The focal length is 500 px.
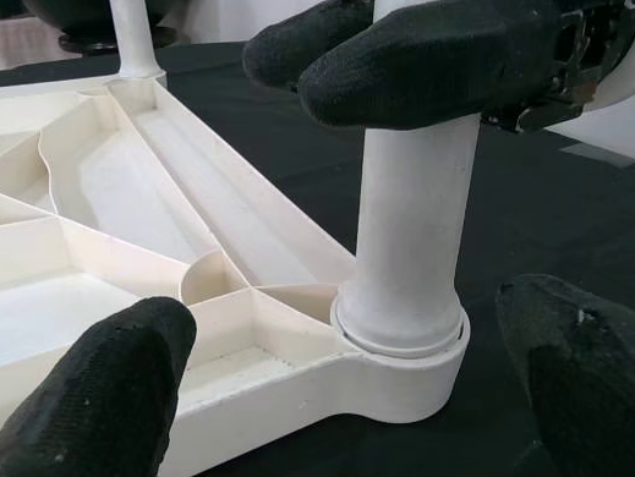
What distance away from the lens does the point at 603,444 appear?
6.6cm

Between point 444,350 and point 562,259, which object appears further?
point 562,259

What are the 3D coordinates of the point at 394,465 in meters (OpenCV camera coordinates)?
(0.028, 0.084, 0.180)

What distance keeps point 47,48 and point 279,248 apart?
3.559ft

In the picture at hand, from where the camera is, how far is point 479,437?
191mm

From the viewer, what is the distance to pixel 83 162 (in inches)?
14.86

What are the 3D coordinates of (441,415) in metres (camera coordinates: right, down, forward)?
(0.050, 0.071, 0.198)

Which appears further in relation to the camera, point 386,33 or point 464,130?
point 464,130

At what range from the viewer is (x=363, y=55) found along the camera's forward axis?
101 mm

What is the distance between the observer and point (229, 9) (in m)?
0.91

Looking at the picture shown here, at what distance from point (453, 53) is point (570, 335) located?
2.37 inches

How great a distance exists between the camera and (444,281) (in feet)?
0.56

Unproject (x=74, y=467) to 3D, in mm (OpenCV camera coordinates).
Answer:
(-29, 28, 58)

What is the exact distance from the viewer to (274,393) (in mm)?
167

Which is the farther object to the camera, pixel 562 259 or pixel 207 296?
pixel 562 259

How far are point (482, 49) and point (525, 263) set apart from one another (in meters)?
0.21

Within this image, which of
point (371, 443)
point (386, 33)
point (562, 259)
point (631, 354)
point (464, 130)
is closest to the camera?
point (631, 354)

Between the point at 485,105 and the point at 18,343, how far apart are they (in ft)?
0.70

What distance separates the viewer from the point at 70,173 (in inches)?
14.13

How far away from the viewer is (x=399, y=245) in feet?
0.53

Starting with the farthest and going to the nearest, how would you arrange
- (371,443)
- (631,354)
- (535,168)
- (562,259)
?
1. (535,168)
2. (562,259)
3. (371,443)
4. (631,354)

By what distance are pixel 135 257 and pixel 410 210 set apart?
0.457ft

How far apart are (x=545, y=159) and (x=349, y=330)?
0.32 meters
